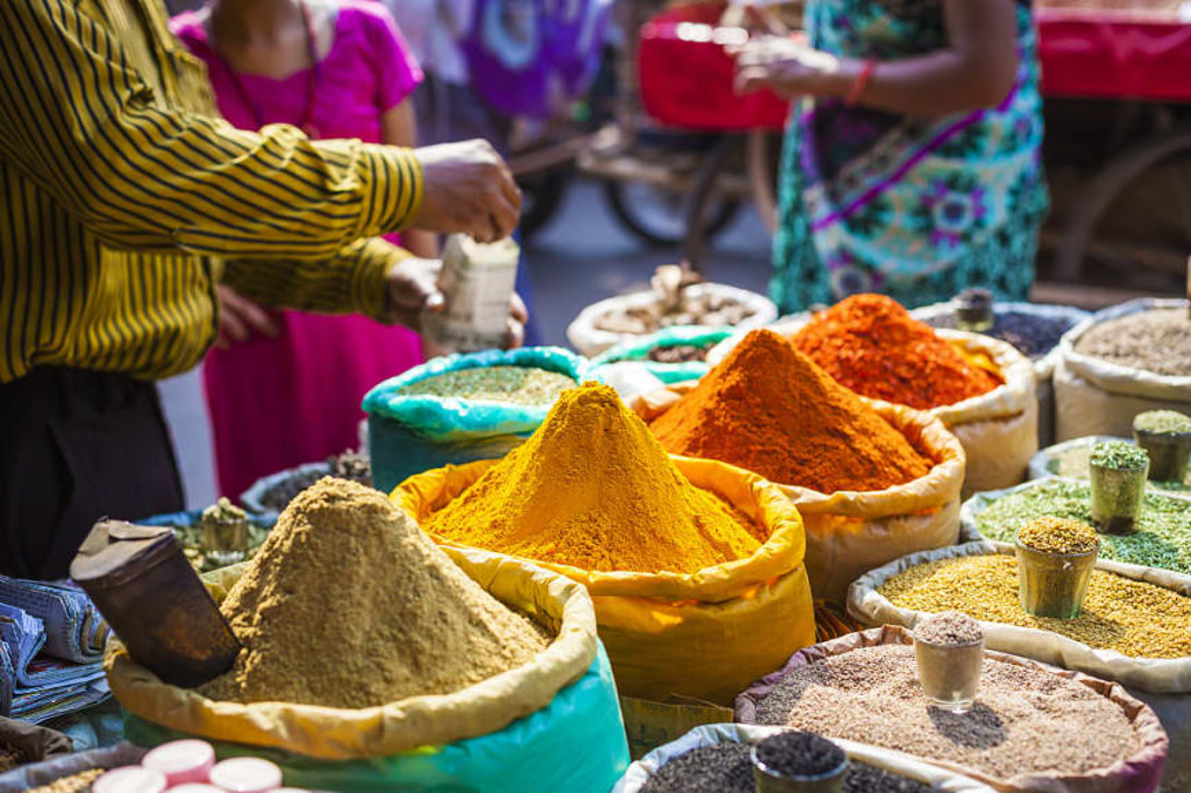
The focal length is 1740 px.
longest dimension the brown spice pile @ (967, 738)
[m]
0.36 meters.
Give an estimate of the distance between the brown spice pile @ (967, 738) and the yellow turmeric powder pile @ (596, 499). [m]
0.45 meters.
